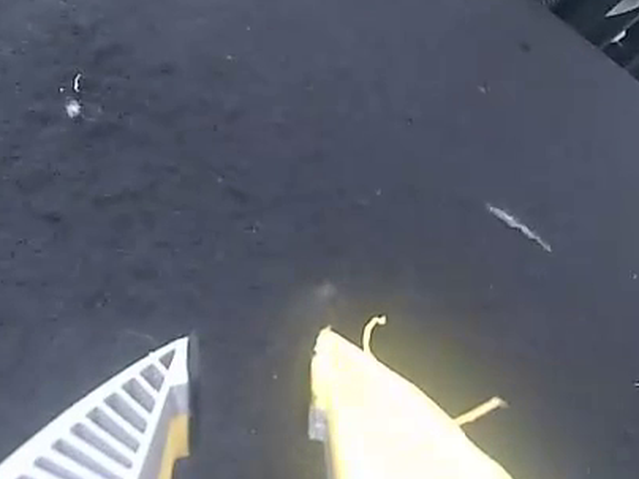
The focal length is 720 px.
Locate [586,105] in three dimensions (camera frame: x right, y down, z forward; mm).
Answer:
(136, -69, 381)

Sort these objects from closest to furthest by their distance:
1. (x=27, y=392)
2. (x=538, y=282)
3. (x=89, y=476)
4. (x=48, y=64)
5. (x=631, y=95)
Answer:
(x=89, y=476) → (x=27, y=392) → (x=48, y=64) → (x=538, y=282) → (x=631, y=95)

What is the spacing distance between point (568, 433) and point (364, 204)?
0.110 m

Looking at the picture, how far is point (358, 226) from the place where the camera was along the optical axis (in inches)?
10.61

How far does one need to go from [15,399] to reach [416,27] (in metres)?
0.255

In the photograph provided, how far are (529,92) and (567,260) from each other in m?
0.097

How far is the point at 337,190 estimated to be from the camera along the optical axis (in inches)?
10.81

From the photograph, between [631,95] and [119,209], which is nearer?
[119,209]

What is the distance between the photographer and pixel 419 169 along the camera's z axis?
0.301 metres

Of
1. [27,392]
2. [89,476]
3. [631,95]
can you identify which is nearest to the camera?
[89,476]

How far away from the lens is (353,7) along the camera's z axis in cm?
33.9

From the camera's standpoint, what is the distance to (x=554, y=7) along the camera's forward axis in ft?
2.241

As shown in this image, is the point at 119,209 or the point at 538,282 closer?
the point at 119,209

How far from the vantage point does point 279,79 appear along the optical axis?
291 mm

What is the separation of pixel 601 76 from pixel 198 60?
23.5 centimetres

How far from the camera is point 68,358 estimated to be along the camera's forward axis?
0.646 ft

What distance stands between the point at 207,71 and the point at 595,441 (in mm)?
197

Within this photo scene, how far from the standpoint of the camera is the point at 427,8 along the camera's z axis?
0.365 metres

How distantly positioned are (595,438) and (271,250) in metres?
0.136

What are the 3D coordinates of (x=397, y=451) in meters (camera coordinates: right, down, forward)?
(0.010, 0.027, 0.093)

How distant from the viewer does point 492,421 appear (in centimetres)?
25.1

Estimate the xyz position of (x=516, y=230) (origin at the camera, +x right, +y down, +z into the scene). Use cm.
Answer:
(8.2, -0.4, 30.8)

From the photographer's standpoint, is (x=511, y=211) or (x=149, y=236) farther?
(x=511, y=211)
